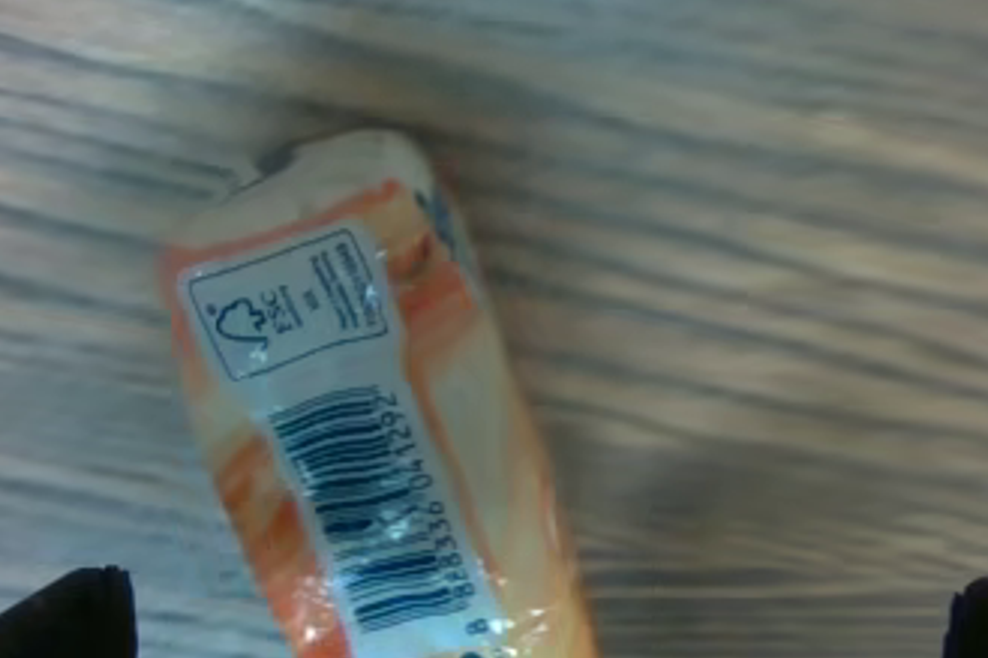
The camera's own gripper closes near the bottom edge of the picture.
[request] Is the black-and-white barcode left or right of the gripper, and by how much?
[reply] 1.5 cm left.
[request] How far does the hand need to go straight ahead to be even with the black-and-white barcode?
[reply] 0.9 cm.
[request] hmm, the long orange pasta packet... left of my hand or right?
[reply] Left.
